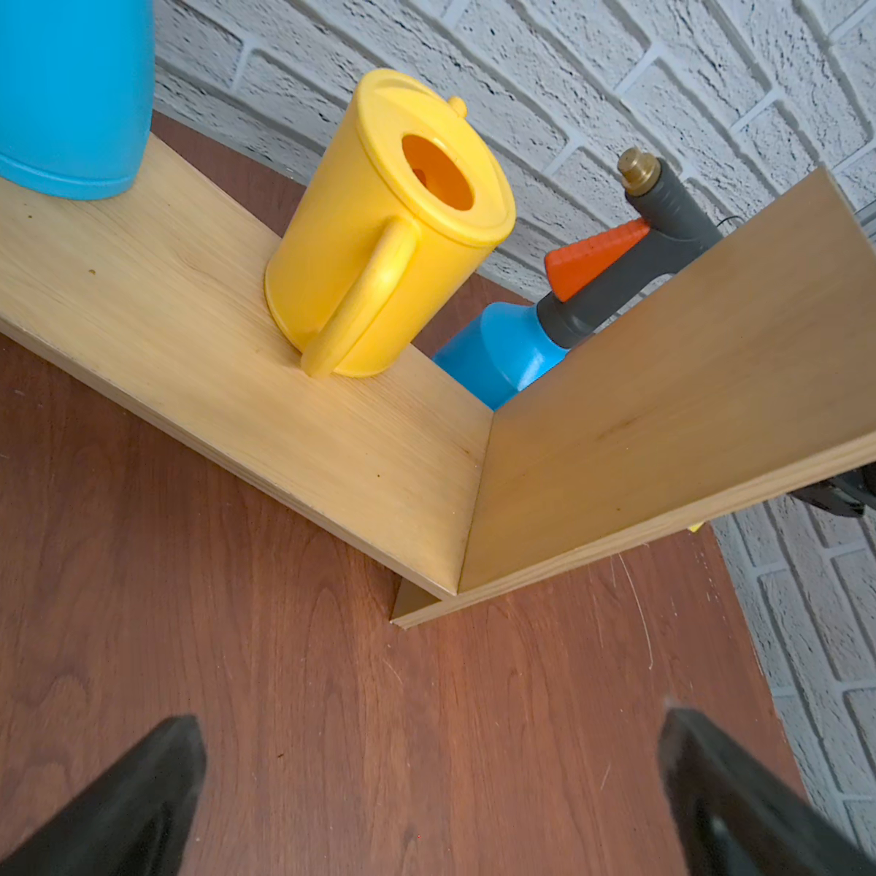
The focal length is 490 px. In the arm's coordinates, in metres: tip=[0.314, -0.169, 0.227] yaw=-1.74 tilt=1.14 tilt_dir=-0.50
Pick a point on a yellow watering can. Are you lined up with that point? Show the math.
Yellow watering can: at (405, 214)
Spot straight below the gripper: (183, 765)
Offset right in the image ≈ 0.001 m
Offset up in the image ≈ 0.189 m
Image right, in the arm's axes = (cos(yaw), sin(yaw)) = (cos(-1.74), sin(-1.74)) = (-0.168, -0.986)
Image up, in the arm's axes = (-sin(yaw), cos(yaw)) = (0.986, -0.168)
Move = offset right · image right + offset up · image up = 0.001 · (-0.168, -0.986) + 0.189 · (0.986, -0.168) = (0.186, -0.033) m
Target = tip + move = (0.314, -0.169) + (0.186, -0.033) = (0.500, -0.202) m
Distance to move = √(0.186² + (-0.033)²) = 0.189 m
Lined up (within 0.02 m)? 0.189 ≥ 0.02, so no
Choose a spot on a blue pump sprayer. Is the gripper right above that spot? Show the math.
Blue pump sprayer: at (517, 339)
Spot straight below the gripper: (183, 765)
Offset right in the image ≈ 0.145 m
Offset up in the image ≈ 0.260 m
Image right, in the arm's axes = (cos(yaw), sin(yaw)) = (cos(-1.74), sin(-1.74)) = (-0.168, -0.986)
Image up, in the arm's axes = (-sin(yaw), cos(yaw)) = (0.986, -0.168)
Move = offset right · image right + offset up · image up = 0.145 · (-0.168, -0.986) + 0.260 · (0.986, -0.168) = (0.232, -0.187) m
Target = tip + move = (0.314, -0.169) + (0.232, -0.187) = (0.546, -0.356) m
Distance to move = √(0.232² + (-0.187)²) = 0.298 m
Lined up (within 0.02 m)? 0.298 ≥ 0.02, so no
